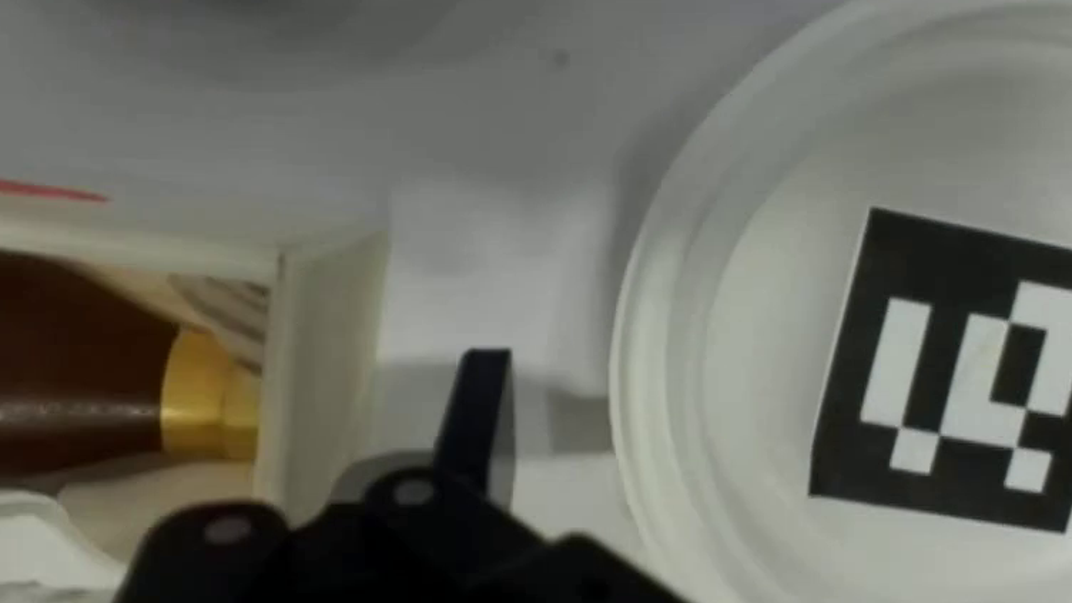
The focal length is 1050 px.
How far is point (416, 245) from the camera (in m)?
0.20
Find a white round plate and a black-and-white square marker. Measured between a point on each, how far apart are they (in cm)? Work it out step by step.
White round plate: at (1045, 97), depth ≈ 19.5 cm
Black-and-white square marker: at (975, 315), depth ≈ 20.4 cm
Gap across the image ≈ 4.2 cm
Depth gap = 20.4 - 19.5 = 0.9 cm
Straight-line distance = sqrt(gap across the image^2 + depth gap^2) = sqrt(4.2^2 + 0.9^2) = 4.3 cm
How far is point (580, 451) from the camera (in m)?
0.21
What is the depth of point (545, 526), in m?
0.21
